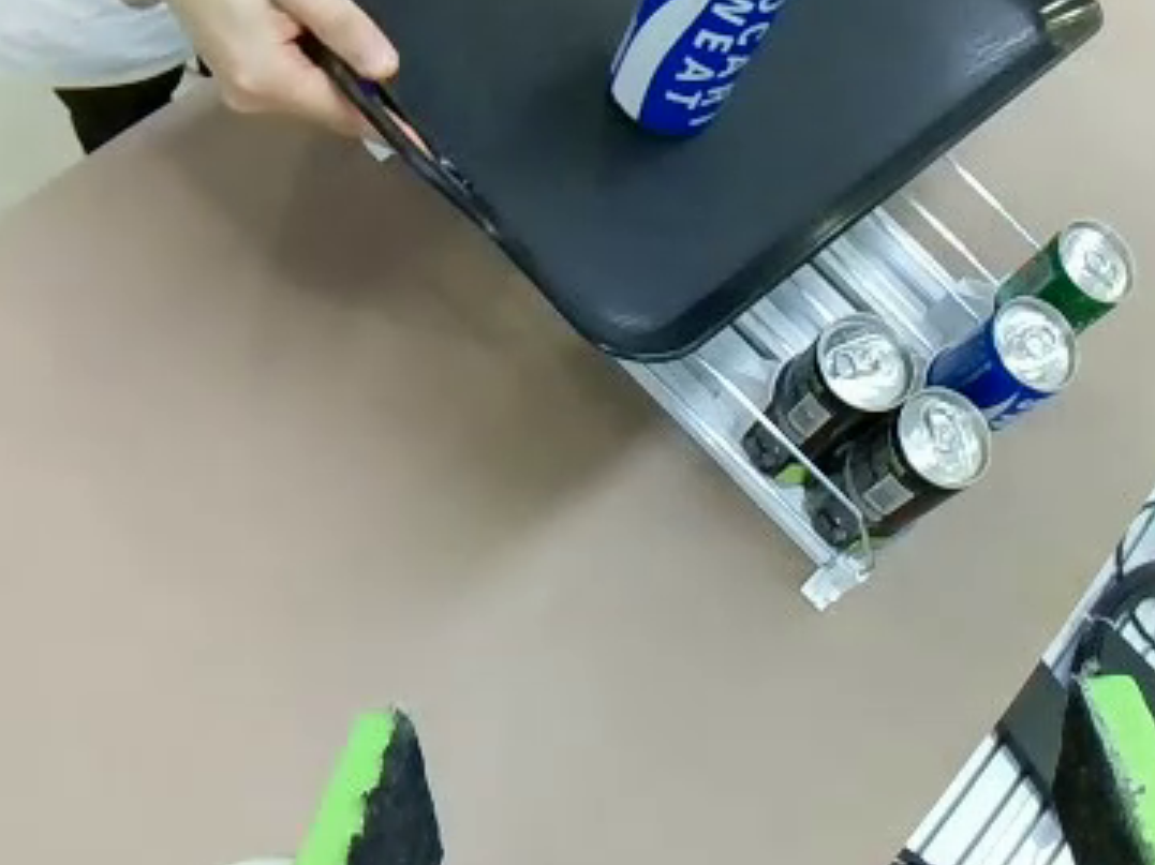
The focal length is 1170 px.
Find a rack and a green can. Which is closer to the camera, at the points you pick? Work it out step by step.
Rack: at (931, 287), depth ≈ 72.7 cm
Green can: at (1082, 274), depth ≈ 59.2 cm
Comparison: 59.2 < 72.7
Closer: green can
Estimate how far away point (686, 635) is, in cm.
60.7
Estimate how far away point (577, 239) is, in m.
0.500
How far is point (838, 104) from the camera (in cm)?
57.7
